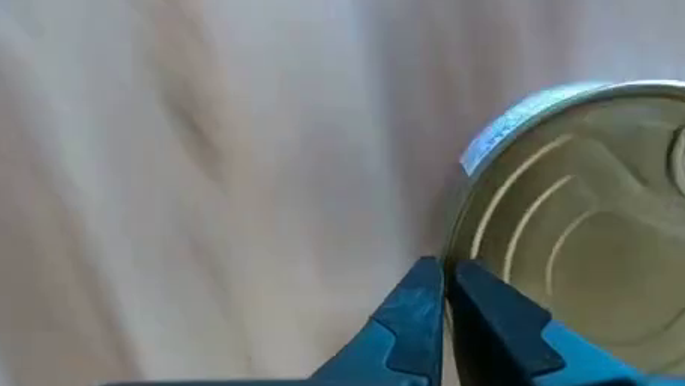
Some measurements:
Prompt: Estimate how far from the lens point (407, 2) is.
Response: 12.6cm

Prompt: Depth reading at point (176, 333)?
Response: 15.4cm

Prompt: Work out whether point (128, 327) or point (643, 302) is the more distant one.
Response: Point (128, 327)

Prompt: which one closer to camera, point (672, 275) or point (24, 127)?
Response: Point (672, 275)

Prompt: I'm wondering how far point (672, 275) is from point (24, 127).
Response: 17.8cm

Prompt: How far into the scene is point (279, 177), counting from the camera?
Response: 14.0cm

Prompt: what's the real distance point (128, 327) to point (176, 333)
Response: 1.5cm

